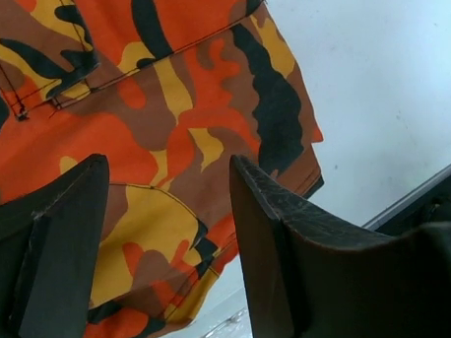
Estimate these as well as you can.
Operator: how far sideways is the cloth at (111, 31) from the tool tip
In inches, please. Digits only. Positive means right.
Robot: -1.6
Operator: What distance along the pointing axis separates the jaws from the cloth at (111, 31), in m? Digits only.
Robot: 0.119
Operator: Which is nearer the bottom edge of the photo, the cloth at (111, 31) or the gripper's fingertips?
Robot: the gripper's fingertips
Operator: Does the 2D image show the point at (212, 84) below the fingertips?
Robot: no
